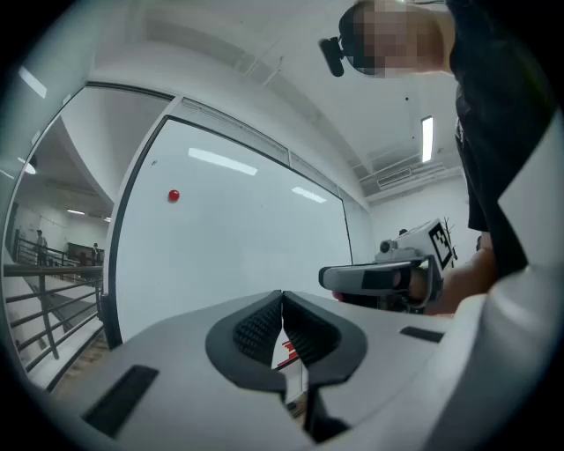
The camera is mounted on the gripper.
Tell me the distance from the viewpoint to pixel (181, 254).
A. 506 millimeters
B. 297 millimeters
B.
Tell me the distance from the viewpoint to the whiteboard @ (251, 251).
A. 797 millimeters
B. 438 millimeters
B.
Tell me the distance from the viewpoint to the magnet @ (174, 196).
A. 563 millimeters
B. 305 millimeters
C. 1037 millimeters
B.
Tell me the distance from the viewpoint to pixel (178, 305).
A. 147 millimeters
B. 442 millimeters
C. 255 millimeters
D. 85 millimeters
C.
